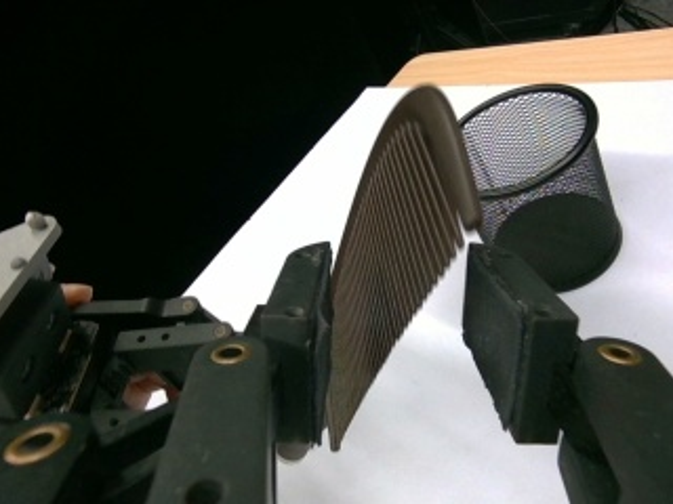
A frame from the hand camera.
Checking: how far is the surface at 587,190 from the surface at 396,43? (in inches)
That's roughly 59.8 inches.
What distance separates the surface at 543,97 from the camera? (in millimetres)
The camera is 259 millimetres from the surface at 543,97.
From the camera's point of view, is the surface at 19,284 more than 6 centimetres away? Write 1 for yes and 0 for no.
1
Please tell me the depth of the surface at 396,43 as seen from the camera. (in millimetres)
1579 millimetres from the camera.
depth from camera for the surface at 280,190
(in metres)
It's 0.575 metres away.
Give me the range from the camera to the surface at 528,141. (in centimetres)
The surface at 528,141 sits about 27.7 centimetres away.
